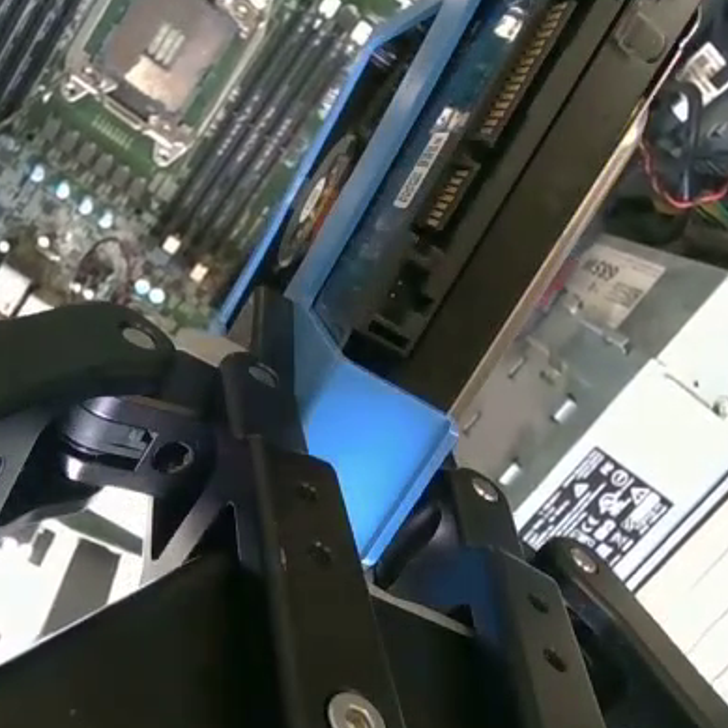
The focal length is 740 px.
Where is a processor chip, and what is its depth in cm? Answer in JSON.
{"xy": [169, 38], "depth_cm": 37.7}
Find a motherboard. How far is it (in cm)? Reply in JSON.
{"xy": [111, 122], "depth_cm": 39.0}
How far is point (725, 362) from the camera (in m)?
0.30
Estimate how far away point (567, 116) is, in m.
0.12
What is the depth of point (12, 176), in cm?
39.5
